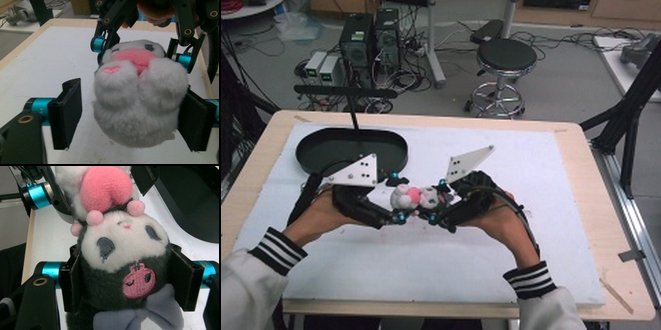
the depth at point <140, 294>? Answer in a sentence. I'd say 6.8 cm.
What depth would a depth sensor at the camera report for the small pink ears located at <95, 217>? Answer in a sentence. The depth is 6.5 cm.
From the small pink ears located at <95, 217>, how far is point <76, 298>? Tell me briefly. Straight line: 3.8 cm.
What depth does the camera see point <34, 244> at? Answer in a sentence. That's 29.1 cm.
Order point <38, 279> and point <7, 238> by distance to the camera: which is closest? Tell me briefly. Point <38, 279>.
